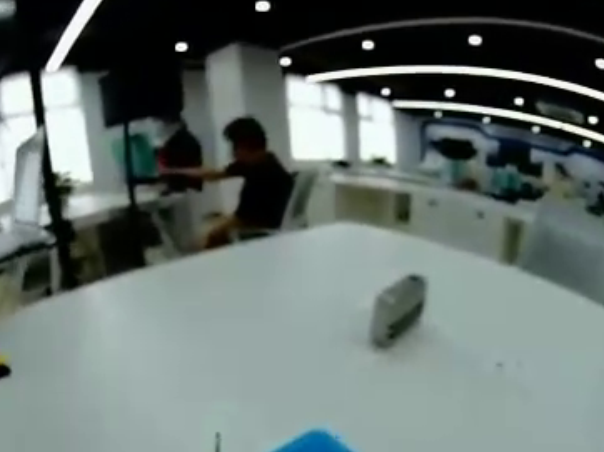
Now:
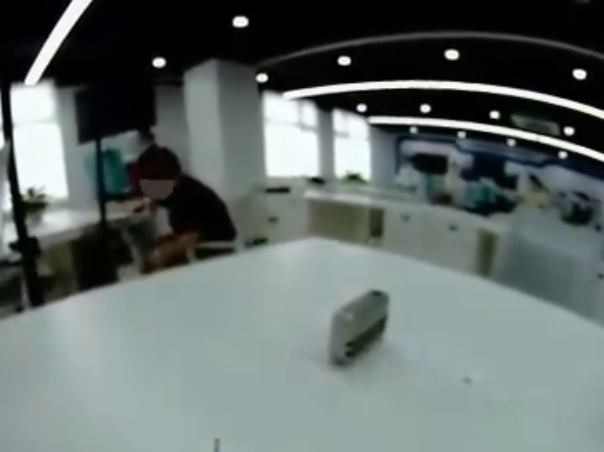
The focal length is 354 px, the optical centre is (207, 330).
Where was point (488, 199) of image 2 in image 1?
[513, 186]
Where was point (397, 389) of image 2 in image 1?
[436, 371]
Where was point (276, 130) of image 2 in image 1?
[300, 114]
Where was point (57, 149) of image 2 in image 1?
[81, 134]
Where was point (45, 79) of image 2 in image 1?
[67, 65]
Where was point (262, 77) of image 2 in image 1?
[286, 61]
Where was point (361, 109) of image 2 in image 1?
[385, 93]
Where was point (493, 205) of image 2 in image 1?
[518, 193]
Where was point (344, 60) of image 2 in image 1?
[367, 45]
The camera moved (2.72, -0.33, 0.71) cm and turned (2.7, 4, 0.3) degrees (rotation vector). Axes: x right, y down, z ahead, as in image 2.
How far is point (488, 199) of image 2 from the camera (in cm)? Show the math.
Match in image 1: (513, 186)
Lens distortion: too large to triangulate
Depth ~ 333.3 cm
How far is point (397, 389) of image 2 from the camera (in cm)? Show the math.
Match in image 1: (436, 371)
Lens distortion: too large to triangulate
Depth ~ 36.4 cm
